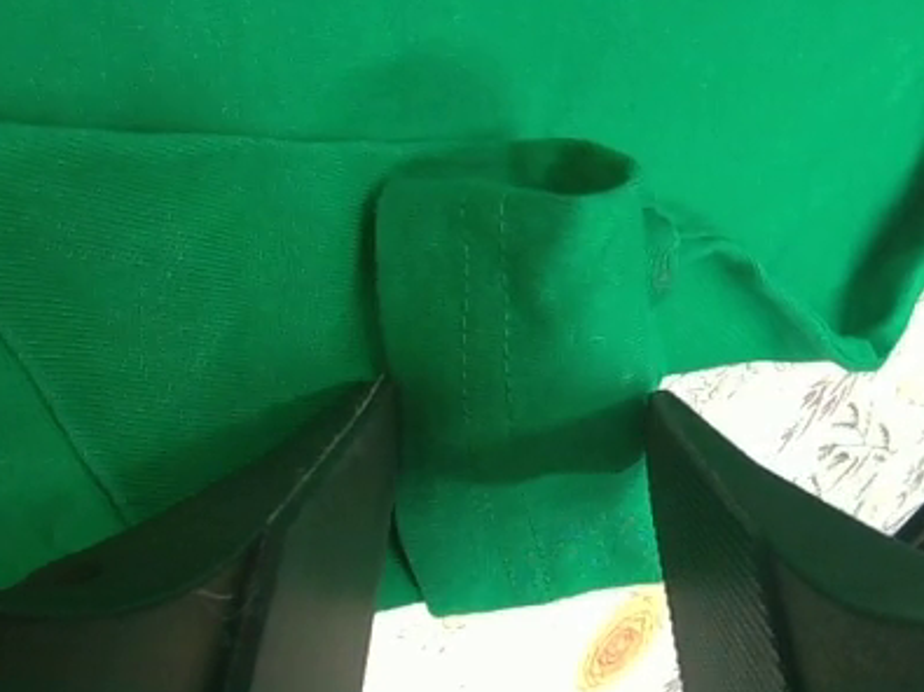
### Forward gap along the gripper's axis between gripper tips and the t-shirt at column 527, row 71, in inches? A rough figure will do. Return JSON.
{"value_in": 2}

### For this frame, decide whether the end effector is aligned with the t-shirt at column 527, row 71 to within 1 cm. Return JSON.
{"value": false}

